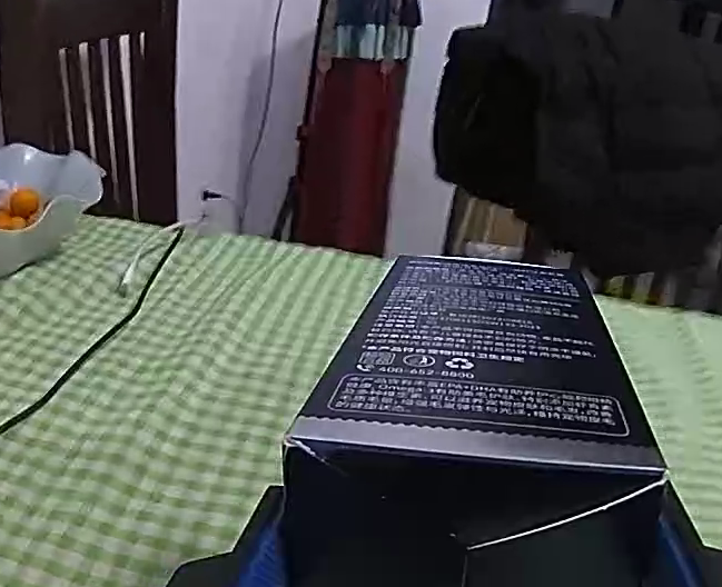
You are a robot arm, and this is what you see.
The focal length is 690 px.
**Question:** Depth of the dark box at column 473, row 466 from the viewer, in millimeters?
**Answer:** 98 mm from the camera.

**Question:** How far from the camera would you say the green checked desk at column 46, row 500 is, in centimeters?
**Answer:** 28.8 cm.

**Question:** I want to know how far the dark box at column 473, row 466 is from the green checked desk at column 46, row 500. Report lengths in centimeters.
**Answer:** I get 26.2 cm.

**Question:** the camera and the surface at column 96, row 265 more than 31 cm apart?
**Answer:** yep

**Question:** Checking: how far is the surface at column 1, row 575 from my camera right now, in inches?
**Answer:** The surface at column 1, row 575 sits about 9.6 in away.

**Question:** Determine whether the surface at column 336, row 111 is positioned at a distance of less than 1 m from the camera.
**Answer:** nope

